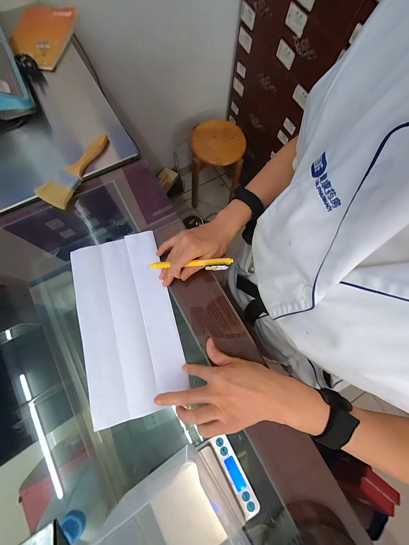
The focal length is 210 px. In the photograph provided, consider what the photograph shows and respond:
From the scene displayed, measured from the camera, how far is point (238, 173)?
49.67 inches

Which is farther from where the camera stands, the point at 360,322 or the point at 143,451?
the point at 143,451

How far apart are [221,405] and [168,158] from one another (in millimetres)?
1416

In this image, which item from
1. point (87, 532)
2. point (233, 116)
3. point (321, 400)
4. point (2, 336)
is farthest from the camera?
point (2, 336)

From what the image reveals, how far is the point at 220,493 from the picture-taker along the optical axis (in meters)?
0.29

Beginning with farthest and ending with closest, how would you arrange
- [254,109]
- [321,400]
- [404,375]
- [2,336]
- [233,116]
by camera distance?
[2,336], [233,116], [254,109], [321,400], [404,375]

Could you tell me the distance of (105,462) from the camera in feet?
1.68

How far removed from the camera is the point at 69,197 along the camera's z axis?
0.41 metres

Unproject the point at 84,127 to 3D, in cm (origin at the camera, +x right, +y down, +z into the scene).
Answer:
(-45.0, -54.8, 78.1)

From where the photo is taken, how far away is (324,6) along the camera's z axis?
0.61 m

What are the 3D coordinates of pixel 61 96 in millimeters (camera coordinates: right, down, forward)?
(-450, -557, 653)

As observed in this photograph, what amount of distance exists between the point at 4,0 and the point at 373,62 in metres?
0.86

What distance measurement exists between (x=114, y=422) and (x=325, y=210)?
398 mm

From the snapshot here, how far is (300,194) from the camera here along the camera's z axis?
0.729 feet

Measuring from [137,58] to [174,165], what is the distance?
2.054 feet

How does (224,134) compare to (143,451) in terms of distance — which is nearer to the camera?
(143,451)

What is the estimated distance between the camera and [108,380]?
0.33 metres

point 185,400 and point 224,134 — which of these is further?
point 224,134

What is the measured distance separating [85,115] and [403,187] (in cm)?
95.8

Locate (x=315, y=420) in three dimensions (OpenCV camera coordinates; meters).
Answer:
(0.129, 0.171, 0.243)

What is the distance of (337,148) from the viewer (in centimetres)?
18.7

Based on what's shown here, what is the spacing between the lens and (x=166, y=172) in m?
1.37

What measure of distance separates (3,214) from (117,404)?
406 mm
